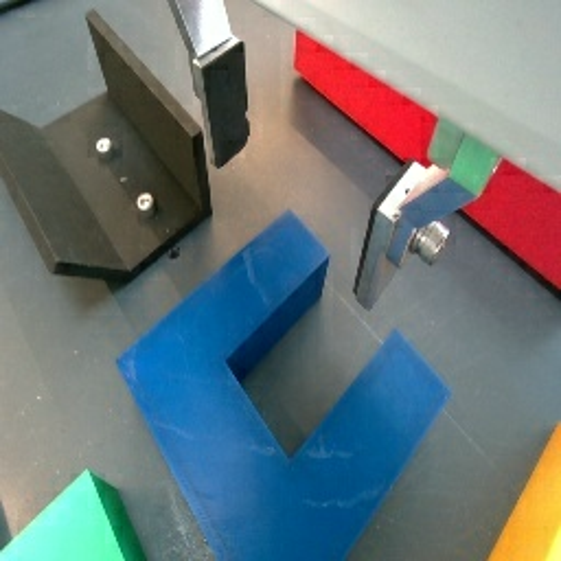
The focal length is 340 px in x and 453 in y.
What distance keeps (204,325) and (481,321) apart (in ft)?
0.50

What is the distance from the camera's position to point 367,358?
17.8cm

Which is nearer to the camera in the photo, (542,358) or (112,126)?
(542,358)

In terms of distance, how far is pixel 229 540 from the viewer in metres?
0.12

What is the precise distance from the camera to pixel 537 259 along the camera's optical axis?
19.6 centimetres

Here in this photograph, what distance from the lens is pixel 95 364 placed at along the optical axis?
17.2cm

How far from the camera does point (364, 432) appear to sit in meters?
0.13

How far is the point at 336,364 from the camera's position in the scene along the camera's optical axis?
0.579ft

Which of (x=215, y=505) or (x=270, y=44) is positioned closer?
(x=215, y=505)

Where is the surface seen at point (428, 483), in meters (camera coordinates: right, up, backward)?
(0.070, -0.069, -0.154)

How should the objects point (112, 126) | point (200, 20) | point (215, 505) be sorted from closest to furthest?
point (215, 505) → point (200, 20) → point (112, 126)

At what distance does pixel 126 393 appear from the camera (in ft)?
0.55

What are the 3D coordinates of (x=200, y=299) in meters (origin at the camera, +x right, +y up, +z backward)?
(-0.033, -0.007, -0.155)

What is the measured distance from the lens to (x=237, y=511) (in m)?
0.12

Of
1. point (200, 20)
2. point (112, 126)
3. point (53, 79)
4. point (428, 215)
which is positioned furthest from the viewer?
point (53, 79)

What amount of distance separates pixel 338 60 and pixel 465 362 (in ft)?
0.56

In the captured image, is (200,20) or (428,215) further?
(200,20)

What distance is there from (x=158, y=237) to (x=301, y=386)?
103 mm

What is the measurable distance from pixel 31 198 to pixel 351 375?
6.90 inches

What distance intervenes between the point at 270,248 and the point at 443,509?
11.8cm

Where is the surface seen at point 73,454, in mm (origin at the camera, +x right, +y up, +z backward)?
(-91, -60, -154)

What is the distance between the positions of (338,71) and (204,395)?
7.78 inches

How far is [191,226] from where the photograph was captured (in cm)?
20.7
